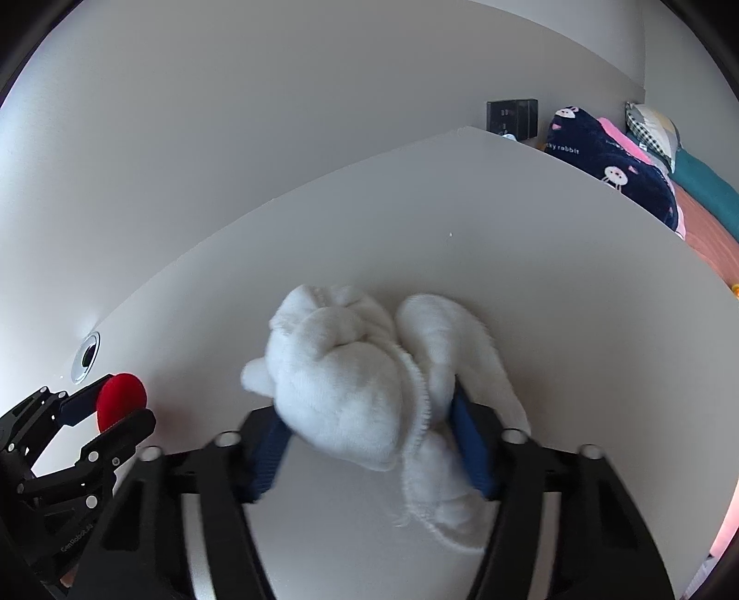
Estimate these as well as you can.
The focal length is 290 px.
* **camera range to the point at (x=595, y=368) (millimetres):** 119
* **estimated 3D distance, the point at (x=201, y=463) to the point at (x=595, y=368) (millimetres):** 182
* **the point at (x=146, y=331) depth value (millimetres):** 190
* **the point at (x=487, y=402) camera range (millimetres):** 105
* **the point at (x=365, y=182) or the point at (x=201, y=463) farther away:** point at (x=365, y=182)
